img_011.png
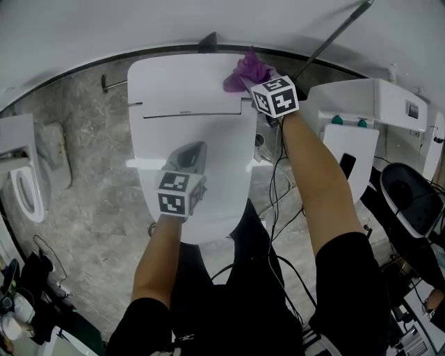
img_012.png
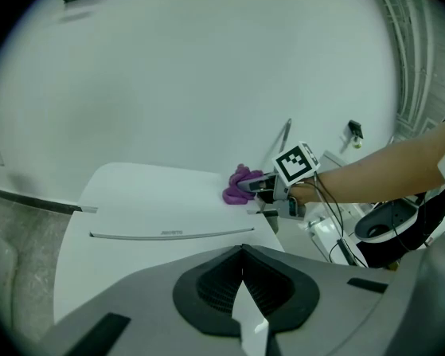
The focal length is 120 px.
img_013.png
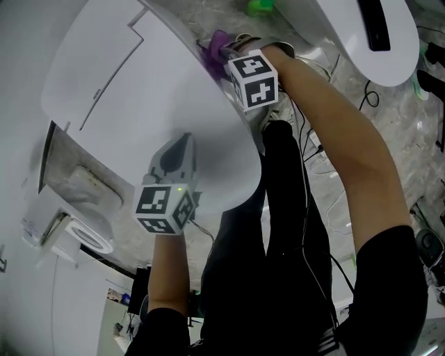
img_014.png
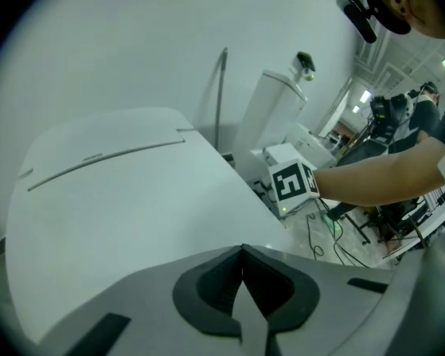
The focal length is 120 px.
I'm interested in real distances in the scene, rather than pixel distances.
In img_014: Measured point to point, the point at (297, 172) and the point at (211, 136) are seventy-five centimetres apart.
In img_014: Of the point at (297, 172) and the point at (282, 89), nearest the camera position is the point at (297, 172).
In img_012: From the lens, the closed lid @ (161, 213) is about twenty-one centimetres away.
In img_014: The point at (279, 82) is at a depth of thirty-six centimetres.
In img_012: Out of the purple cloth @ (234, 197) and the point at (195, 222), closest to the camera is the point at (195, 222).
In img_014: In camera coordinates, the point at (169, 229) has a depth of thirteen centimetres.
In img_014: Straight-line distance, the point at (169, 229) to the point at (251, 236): eleven centimetres.
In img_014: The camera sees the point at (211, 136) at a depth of eighty-four centimetres.
